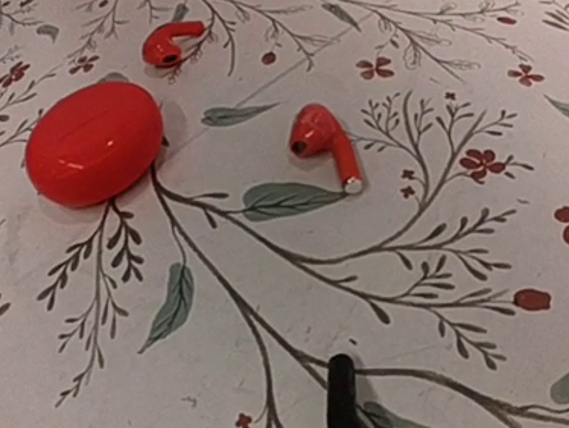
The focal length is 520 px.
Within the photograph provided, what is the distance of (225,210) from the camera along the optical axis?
0.150m

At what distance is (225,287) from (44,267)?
6.2cm

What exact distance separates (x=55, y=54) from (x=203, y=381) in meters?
0.192

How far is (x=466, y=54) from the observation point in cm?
17.9

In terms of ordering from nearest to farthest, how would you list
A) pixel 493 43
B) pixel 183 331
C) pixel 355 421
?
pixel 355 421
pixel 183 331
pixel 493 43

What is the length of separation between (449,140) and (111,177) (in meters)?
0.104

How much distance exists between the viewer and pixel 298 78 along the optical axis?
18.4 cm

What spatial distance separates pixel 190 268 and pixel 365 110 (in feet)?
0.251

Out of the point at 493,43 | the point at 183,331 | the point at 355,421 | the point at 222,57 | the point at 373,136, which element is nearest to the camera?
the point at 355,421

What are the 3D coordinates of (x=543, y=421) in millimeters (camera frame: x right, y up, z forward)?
(56, -45, 97)

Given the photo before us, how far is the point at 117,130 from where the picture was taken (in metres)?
0.156

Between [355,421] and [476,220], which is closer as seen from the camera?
[355,421]

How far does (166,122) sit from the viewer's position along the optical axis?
0.182 metres

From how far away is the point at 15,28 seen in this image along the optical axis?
0.890 feet

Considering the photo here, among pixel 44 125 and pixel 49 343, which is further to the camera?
pixel 44 125

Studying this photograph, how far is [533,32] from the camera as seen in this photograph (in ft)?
0.602

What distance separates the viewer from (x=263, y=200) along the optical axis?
0.150 m

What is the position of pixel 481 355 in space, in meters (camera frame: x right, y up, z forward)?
(0.045, -0.032, 0.110)

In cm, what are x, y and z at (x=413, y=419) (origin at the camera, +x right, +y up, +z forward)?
(2.7, -4.5, 10.4)

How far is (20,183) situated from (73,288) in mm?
60

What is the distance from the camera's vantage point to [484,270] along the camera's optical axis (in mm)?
123

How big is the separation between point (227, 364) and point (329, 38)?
0.442 ft

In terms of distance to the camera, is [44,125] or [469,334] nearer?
[469,334]
